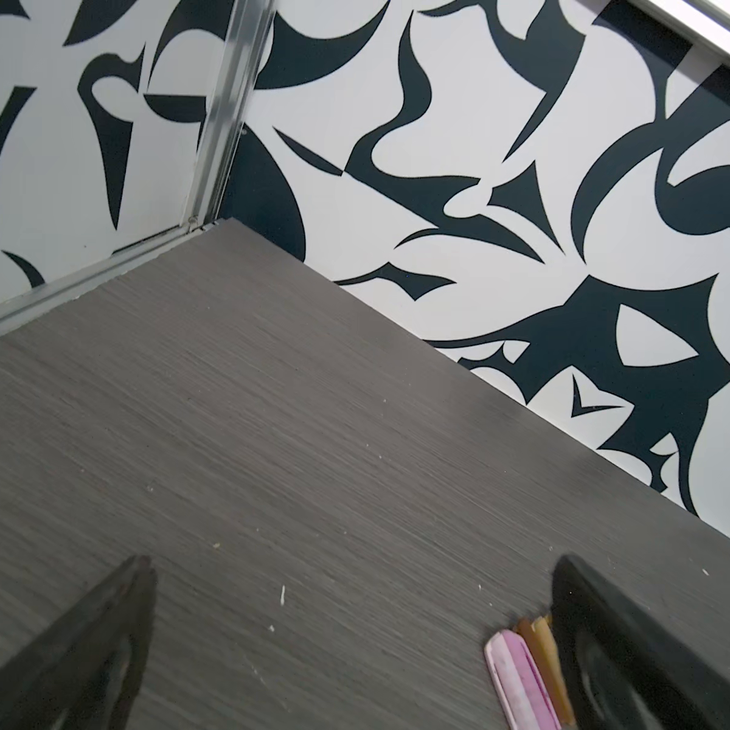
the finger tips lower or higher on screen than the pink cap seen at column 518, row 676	higher
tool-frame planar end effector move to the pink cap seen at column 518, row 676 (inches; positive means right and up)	[4.5, -8.4]
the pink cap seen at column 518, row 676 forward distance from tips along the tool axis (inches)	3.4
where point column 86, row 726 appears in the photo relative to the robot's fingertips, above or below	below
